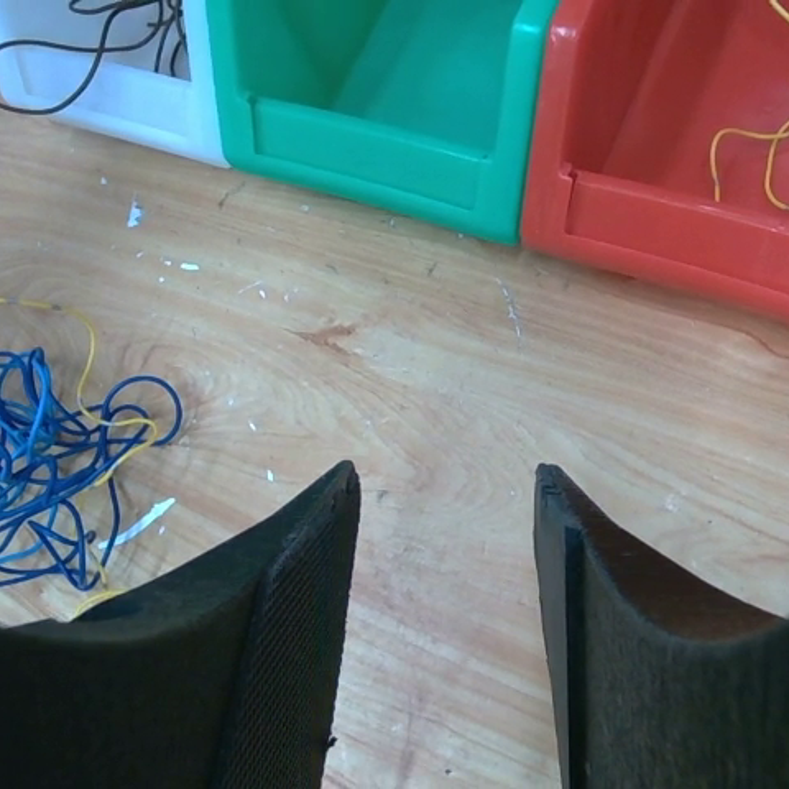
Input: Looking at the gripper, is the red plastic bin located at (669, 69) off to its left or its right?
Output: Right
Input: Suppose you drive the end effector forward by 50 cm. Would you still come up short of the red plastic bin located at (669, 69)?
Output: No
